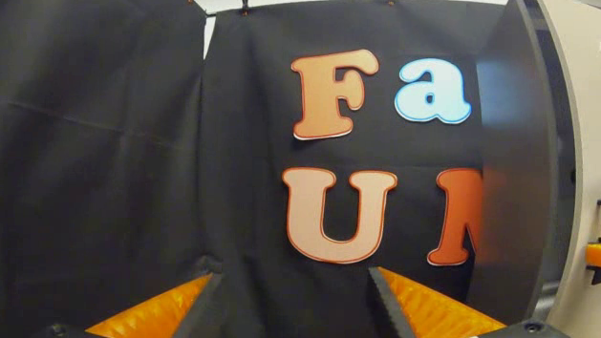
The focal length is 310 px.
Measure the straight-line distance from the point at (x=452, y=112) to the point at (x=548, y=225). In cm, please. 52.5
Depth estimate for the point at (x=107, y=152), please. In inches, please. 24.1
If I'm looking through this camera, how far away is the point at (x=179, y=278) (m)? 0.796
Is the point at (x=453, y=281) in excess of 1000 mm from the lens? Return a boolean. false
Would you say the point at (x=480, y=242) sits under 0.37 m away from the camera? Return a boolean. false
